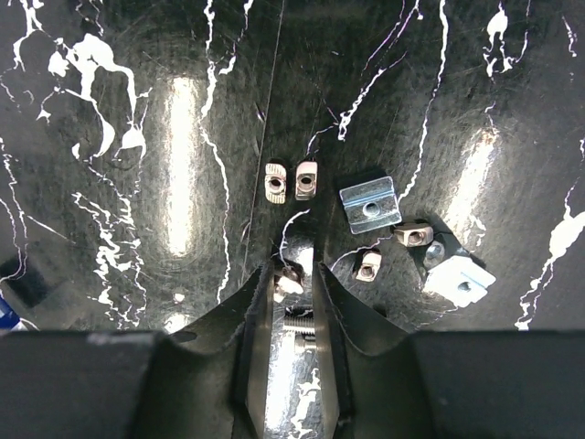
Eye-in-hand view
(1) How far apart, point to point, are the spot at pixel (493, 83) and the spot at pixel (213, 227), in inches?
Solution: 4.6 in.
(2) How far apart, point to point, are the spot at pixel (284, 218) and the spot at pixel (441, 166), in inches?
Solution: 2.5 in.
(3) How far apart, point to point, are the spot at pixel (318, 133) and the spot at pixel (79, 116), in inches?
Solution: 3.5 in.
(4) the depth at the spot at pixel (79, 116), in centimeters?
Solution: 13.2 cm.
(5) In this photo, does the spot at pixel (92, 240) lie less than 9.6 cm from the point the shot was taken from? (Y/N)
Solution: N.
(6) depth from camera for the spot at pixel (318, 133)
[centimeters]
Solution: 13.0 cm.
